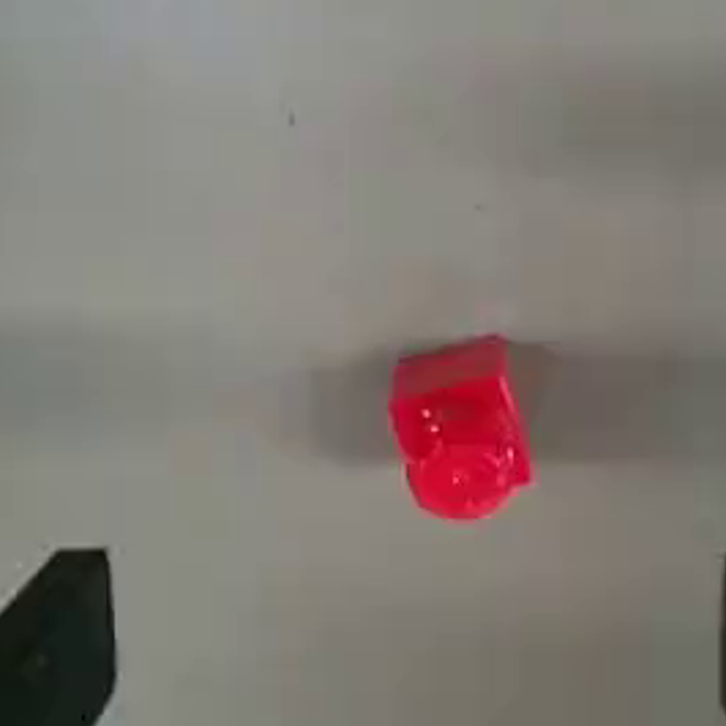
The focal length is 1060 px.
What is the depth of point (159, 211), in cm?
30.0
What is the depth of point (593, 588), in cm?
32.3
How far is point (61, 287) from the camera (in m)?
0.30
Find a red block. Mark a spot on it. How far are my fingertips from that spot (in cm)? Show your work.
Where the fingertips would meet: pixel (423, 571), depth ≈ 15.6 cm
Red block: pixel (454, 410), depth ≈ 27.5 cm
Forward = object depth - fingertip depth = 27.5 - 15.6 = 11.9 cm
Right of the fingertips ≈ 0.2 cm
Down from the fingertips ≈ -0.3 cm
Total distance = sqrt(forward^2 + right^2 + down^2) = sqrt(11.9^2 + 0.2^2 + (-0.3)^2) = 11.9 cm
